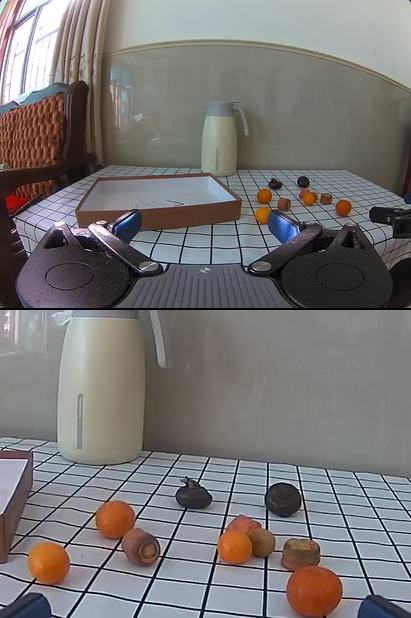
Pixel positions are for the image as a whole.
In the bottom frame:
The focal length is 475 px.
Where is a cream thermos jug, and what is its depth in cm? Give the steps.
Location: (101, 372)
Opposite edges: (58, 369), (145, 373)
Size in pixels = √((145 - 58)² + (373 - 369)²) = 87 px
True size ≈ 13.1 cm
Depth = focal length · true size / size in pixels = 475 · 13.1 / 87 = 71.5 cm
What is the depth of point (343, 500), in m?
0.623
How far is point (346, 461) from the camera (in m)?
0.779
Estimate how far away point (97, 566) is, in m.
0.406
